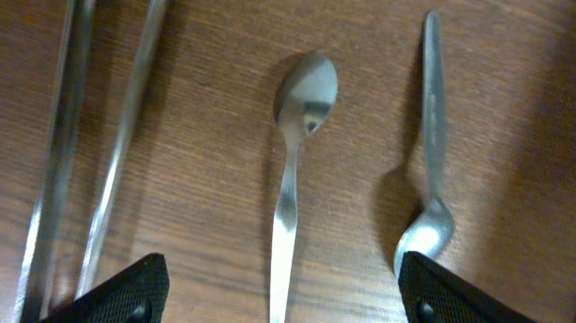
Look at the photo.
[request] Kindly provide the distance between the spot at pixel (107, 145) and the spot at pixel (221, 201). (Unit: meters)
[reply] Roughly 0.058 meters.
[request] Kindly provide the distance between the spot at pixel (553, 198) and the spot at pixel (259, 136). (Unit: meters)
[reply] Roughly 0.157 meters.
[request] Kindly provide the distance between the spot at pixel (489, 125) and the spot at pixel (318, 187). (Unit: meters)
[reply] Roughly 0.093 meters.
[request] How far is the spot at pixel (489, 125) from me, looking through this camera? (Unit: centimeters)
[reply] Somewhere near 15.4 centimeters.
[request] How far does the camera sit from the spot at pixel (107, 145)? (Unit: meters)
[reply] Approximately 0.138 meters.
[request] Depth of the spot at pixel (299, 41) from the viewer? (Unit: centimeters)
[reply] I'd say 14.3 centimeters.
